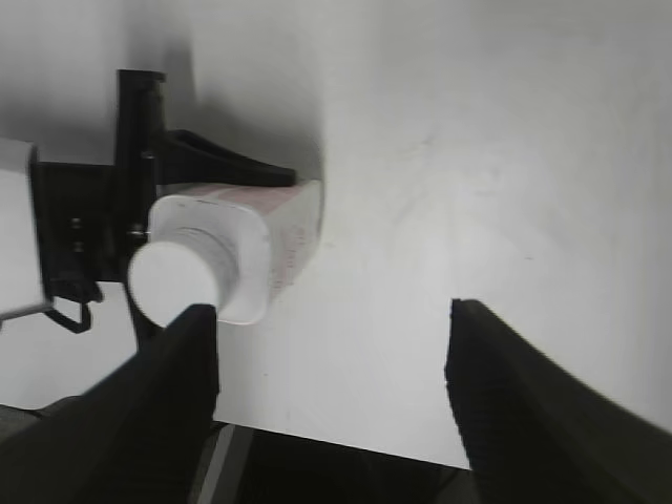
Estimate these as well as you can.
[INFO] 3D distance between point (579, 238) and point (368, 418) (millimetres): 181
[INFO] point (616, 263) range from camera (millimetres): 281
[INFO] point (275, 126) distance from viewpoint (millimetres): 304
[INFO] point (466, 398)-point (76, 299) closer to camera: point (466, 398)
[INFO] point (579, 238) z distance from camera (millimetres): 282
